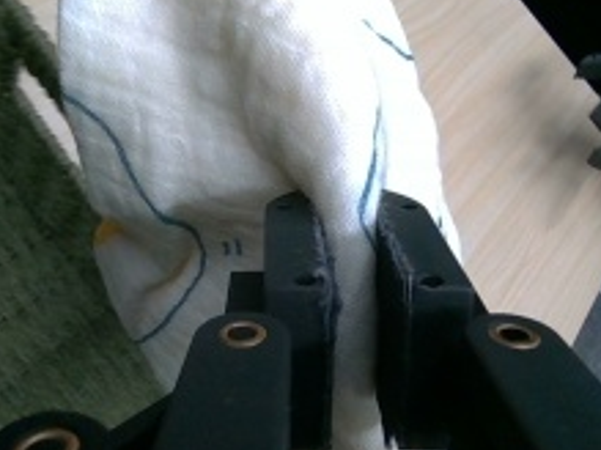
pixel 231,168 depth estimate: 11 centimeters
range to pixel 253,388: 6 centimeters
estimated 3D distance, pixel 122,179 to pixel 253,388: 7 centimeters
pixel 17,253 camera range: 27 centimeters
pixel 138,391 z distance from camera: 28 centimeters
